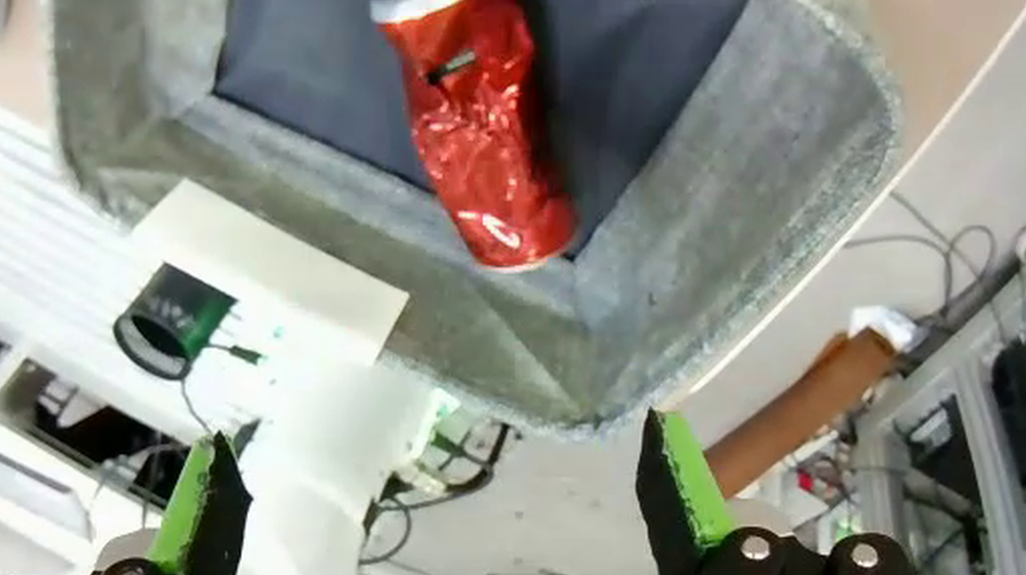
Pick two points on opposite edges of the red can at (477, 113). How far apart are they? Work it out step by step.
True size ~ 5.2 cm
Edges: (413, 134), (536, 94)
Apparent size = sqrt((536 - 413)**2 + (134 - 94)**2) = 129 px
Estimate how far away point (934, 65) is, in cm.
24.4
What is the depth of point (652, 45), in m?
0.277
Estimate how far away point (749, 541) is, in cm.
9.7
